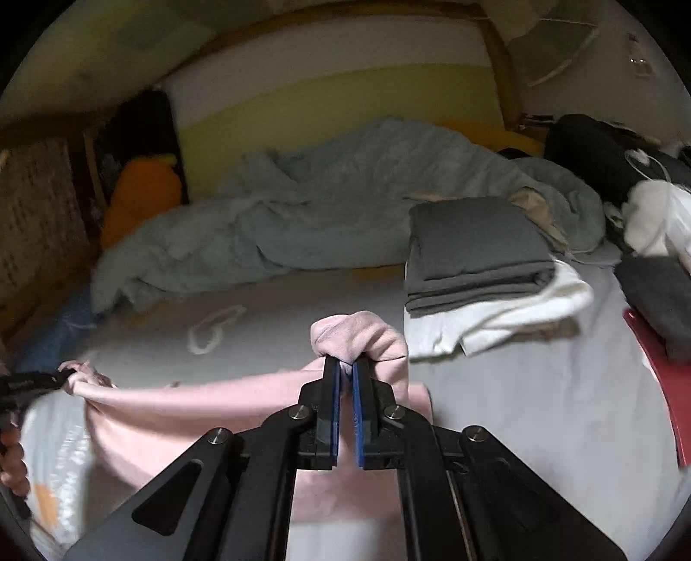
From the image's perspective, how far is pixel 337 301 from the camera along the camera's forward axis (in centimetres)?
41.6

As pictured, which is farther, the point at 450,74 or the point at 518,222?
the point at 450,74

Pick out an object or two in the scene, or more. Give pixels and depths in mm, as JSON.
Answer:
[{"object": "pink garment", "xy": [225, 406], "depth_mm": 116}, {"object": "orange cushion", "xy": [138, 194], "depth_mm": 766}, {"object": "yellow headboard", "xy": [346, 104], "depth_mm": 831}]

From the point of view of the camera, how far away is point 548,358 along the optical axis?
208mm

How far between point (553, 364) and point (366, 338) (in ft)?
0.727

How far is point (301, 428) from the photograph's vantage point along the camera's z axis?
0.075 metres

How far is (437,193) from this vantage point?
0.524 meters

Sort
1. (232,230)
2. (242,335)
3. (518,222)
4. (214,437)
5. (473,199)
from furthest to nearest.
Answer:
(232,230), (242,335), (473,199), (518,222), (214,437)

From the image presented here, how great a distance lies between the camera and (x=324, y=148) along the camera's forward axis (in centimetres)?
80.4

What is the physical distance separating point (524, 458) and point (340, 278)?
1.307 feet

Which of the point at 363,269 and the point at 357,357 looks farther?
the point at 363,269

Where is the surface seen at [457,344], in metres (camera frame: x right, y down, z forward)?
(0.122, 0.057, 0.268)

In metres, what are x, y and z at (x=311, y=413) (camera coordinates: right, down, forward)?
(-0.011, 0.040, 0.080)

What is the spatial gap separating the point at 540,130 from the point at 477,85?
342 millimetres

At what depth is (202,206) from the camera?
75.4cm

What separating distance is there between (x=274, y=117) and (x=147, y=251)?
2.195 feet

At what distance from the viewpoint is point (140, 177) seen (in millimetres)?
759

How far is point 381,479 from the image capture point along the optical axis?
6.37 inches
